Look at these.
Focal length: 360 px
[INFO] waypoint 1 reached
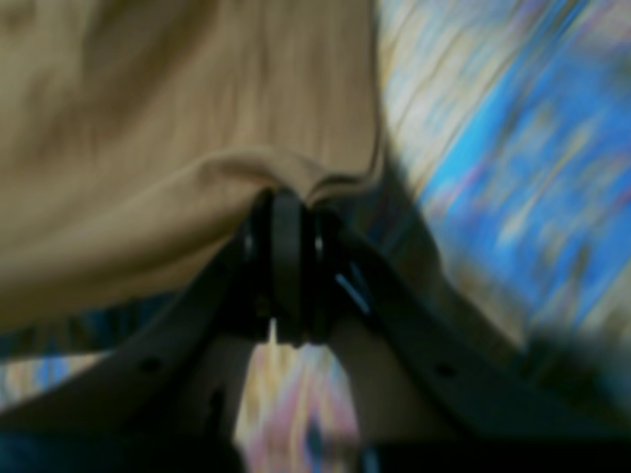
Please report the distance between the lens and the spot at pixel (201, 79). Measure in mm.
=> About 211 mm
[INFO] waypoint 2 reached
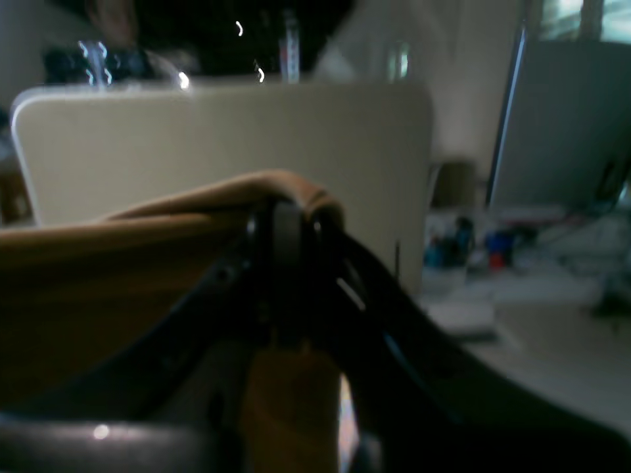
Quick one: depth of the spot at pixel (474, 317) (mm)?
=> About 702 mm
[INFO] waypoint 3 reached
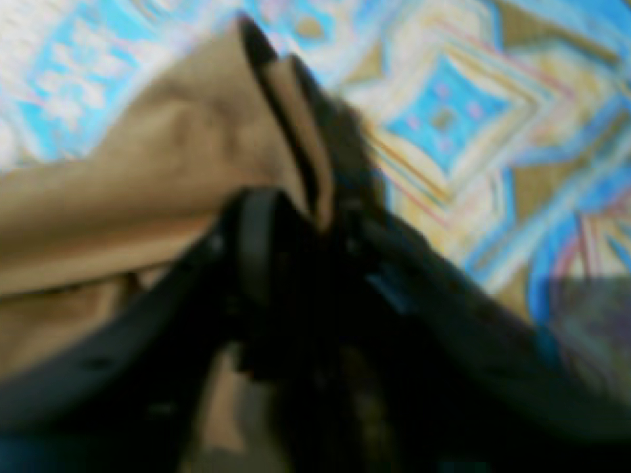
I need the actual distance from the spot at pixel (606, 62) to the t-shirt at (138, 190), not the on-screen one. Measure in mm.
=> About 153 mm
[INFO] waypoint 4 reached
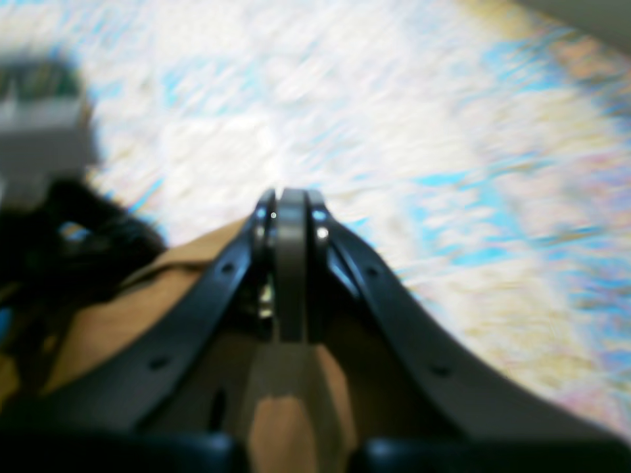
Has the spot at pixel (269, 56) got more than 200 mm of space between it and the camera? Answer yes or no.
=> Yes
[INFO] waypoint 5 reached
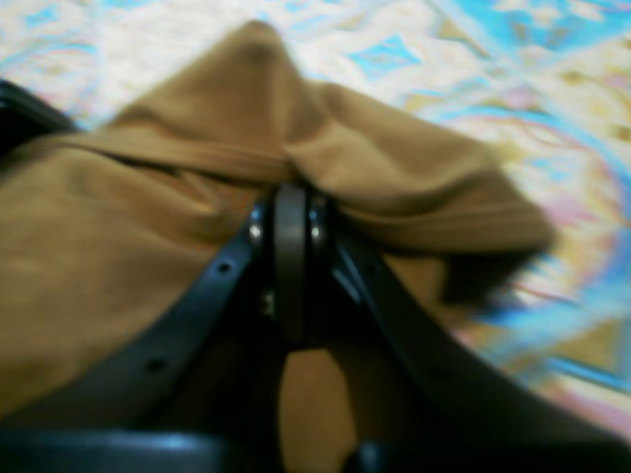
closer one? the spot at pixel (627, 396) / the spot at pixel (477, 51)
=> The spot at pixel (627, 396)
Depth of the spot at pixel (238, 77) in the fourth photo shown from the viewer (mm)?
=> About 339 mm
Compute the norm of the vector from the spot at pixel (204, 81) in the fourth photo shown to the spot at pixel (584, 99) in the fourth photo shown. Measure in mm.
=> About 413 mm
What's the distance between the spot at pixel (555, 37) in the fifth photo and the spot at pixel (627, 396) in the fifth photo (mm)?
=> About 139 mm
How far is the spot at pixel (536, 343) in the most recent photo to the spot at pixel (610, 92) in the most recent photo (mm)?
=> About 104 mm
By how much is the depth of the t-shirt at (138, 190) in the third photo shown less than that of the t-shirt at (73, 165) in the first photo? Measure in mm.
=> 99 mm
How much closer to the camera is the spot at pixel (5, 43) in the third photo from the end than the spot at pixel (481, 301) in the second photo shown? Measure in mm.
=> 531 mm
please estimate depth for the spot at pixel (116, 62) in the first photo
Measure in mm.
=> About 224 mm
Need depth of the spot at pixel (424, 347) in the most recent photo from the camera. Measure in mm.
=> About 62 mm
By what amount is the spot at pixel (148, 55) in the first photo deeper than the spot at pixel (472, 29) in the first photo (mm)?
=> About 35 mm
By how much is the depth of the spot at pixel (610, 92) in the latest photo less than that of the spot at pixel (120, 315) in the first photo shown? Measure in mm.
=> 69 mm
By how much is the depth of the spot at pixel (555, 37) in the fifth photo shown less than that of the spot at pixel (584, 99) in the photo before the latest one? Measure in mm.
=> 263 mm
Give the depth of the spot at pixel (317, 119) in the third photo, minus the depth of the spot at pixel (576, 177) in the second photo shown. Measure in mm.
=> -704 mm
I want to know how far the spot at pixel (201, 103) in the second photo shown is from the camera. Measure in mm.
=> About 497 mm
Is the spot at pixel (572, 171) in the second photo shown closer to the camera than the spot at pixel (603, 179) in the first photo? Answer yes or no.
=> No
